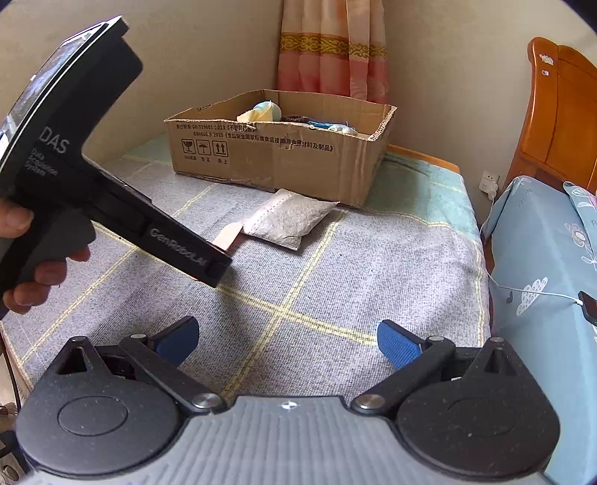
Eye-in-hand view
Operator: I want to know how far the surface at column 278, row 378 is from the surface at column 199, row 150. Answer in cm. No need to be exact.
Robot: Approx. 26 cm.
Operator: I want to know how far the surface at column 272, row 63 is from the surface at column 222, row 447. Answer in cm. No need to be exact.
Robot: Approx. 95 cm.
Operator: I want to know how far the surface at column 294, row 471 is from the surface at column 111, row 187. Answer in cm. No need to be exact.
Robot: Approx. 12 cm.
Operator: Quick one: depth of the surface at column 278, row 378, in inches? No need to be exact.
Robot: Approx. 6 in.
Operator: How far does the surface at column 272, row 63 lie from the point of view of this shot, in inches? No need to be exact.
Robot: Approx. 29 in.
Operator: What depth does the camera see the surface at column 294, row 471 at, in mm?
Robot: Approx. 37 mm.
